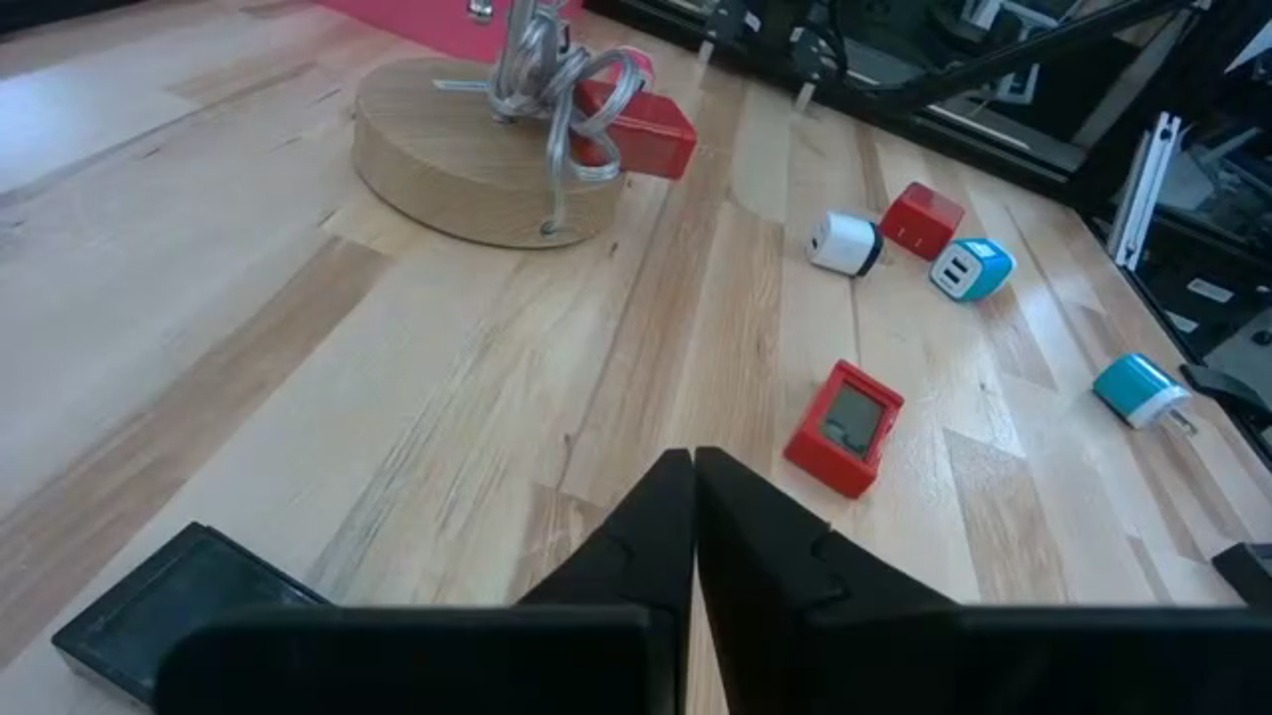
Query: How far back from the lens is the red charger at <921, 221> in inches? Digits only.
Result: 17.7
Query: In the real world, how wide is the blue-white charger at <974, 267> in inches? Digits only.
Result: 1.6
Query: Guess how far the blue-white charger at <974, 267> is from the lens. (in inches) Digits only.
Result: 16.1
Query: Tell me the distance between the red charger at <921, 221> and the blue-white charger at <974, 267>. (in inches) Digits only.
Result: 2.3
